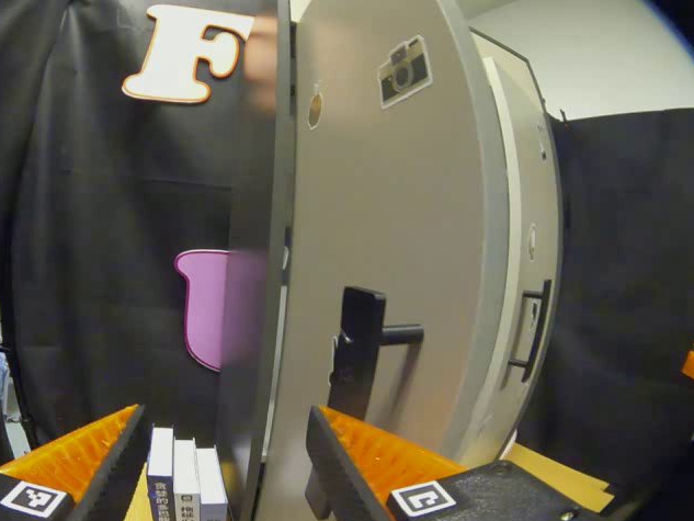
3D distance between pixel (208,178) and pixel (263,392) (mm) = 458
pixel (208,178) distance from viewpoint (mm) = 599
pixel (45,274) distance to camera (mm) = 435
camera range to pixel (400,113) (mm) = 175
